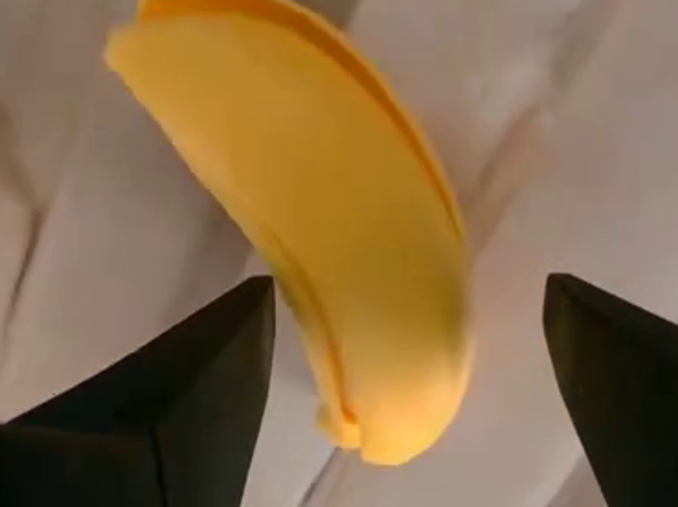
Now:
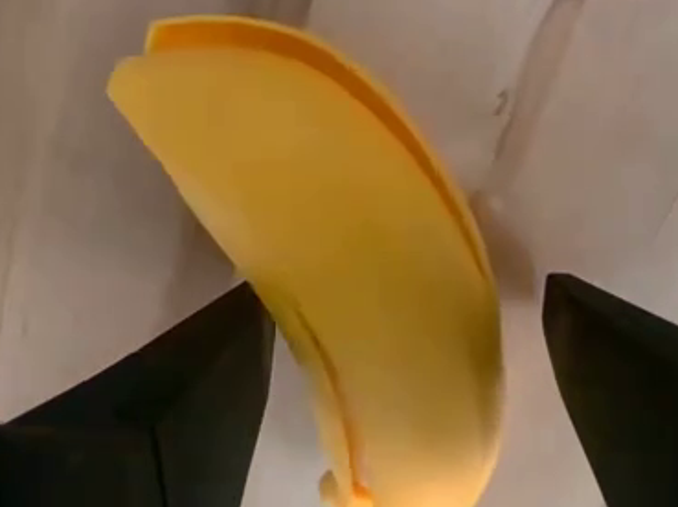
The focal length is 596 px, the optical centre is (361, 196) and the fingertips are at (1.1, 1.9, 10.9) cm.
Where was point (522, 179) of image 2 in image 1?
[573, 97]
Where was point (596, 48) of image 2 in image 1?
out of view
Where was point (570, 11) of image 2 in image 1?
out of view
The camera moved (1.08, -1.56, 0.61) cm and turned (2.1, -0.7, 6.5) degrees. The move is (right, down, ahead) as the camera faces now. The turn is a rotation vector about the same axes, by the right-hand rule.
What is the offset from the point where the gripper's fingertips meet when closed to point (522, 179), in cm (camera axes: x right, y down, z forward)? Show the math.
Same point in image 1: (573, 97)
Lens distortion: small
Without the rotation = (573, 97) rotated by (-2.1, 0.7, -6.5) degrees = (569, 95)
Parallax in y = 95 − 179 = -84 px
Pixels from centre = 95 − 196 = -101 px
Depth = (focal length × move down − pixels from centre × move ahead) ÷ parallax = (596 × (-1.56) − (-101) × 0.61) ÷ (-84) = (-929.76 − (-61.61)) ÷ (-84) = -868.15 ÷ (-84) = 10.3 cm
Right of the camera = (x − centre x) × depth ÷ focal length = (522 − 361) × 10.3 ÷ 596 = 2.8 cm
Down from the camera = (y − centre y) × depth ÷ focal length = (179 − 196) × 10.3 ÷ 596 = -0.3 cm
Offset = (right, down, depth) − fingertips = (2.8, -0.3, 10.3) − (1.1, 1.9, 10.9) = (1.7, -2.2, -0.6) cm
Between the fingers? no
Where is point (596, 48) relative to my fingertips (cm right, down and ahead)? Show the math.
Same point in image 1: out of view, so can't triangulate
Depth by eye ≈ 10.1 cm
Right of the camera = (x − centre x) × depth ÷ focal length = (596 − 361) × 10.1 ÷ 596 = 4.0 cm
Down from the camera = (y − centre y) × depth ÷ focal length = (48 − 196) × 10.1 ÷ 596 = -2.5 cm
Offset = (right, down, depth) − fingertips = (4.0, -2.5, 10.1) − (1.1, 1.9, 10.9) = (2.9, -4.4, -0.8) cm
Between the fingers? no
